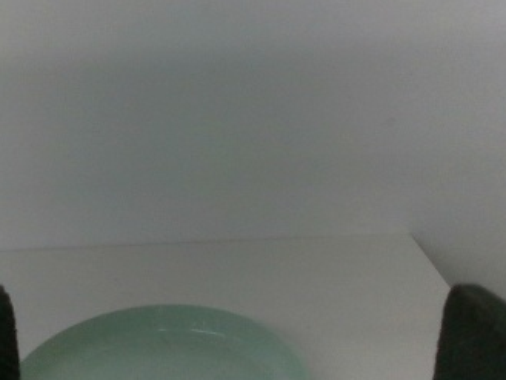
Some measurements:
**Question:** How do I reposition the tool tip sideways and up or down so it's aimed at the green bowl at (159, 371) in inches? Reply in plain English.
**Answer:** Just 1.1 inches left and 9.0 inches down.

